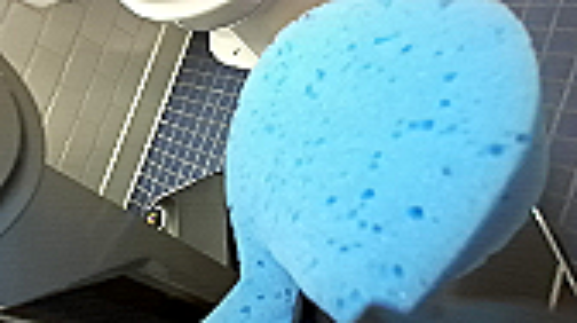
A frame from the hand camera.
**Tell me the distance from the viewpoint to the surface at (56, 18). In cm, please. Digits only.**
77.0

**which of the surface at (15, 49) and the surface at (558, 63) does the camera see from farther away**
surface at (15, 49)

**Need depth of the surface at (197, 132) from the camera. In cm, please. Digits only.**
97.1

